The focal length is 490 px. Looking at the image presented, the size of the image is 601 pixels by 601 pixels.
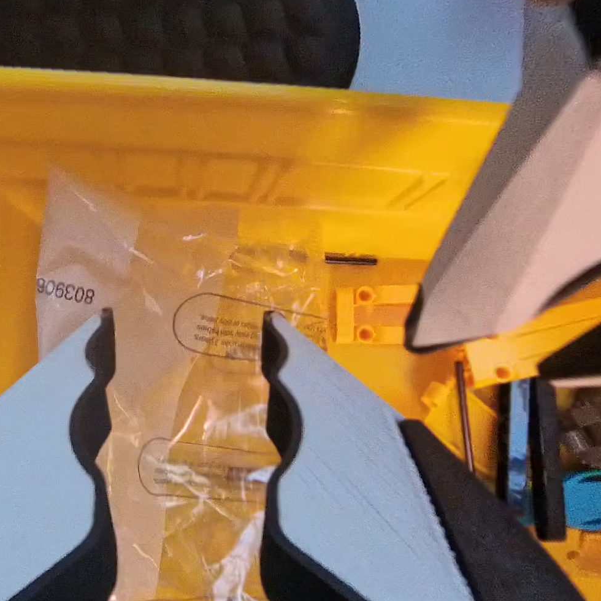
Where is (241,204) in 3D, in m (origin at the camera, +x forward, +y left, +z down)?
(0.169, 0.022, -0.031)

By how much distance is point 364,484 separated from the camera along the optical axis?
3.20 inches

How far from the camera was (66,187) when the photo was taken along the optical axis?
0.14 m

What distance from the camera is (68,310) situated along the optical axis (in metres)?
0.14

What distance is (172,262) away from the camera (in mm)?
163

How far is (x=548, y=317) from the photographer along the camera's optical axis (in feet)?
0.74

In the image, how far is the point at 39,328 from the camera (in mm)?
144

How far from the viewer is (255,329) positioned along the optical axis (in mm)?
176

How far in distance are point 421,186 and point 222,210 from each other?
6.1cm

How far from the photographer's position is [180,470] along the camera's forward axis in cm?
17.0

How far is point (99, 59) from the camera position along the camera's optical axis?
0.20 meters

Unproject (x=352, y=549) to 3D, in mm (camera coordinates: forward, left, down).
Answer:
(69, -7, 36)

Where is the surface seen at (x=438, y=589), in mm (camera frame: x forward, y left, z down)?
(66, -17, 38)
